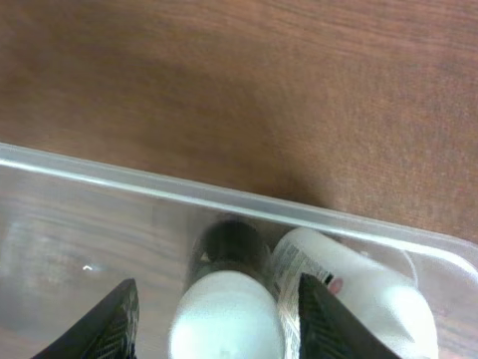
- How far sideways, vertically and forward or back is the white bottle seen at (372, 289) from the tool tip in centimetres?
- 5.1 cm to the right, 0.0 cm up and 0.3 cm forward in the hand's frame.
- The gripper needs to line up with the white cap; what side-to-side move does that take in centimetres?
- It comes to 0.6 cm to the right.
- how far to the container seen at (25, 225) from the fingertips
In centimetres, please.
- approx 16.1 cm
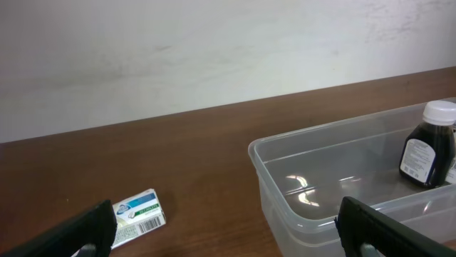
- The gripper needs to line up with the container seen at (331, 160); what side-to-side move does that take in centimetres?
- It comes to 14.1 cm to the right.
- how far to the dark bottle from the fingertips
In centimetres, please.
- approx 31.5 cm
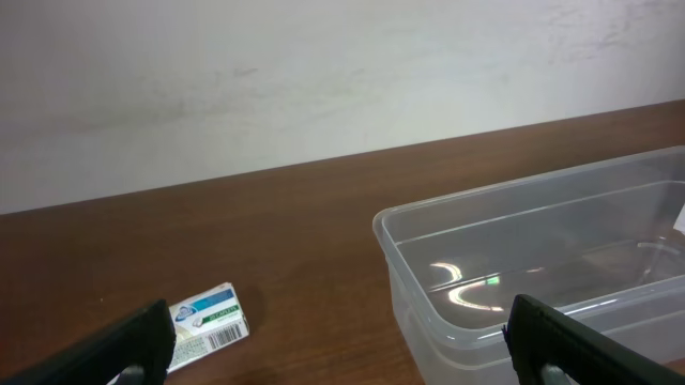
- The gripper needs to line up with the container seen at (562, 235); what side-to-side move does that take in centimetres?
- It comes to 21.2 cm to the right.
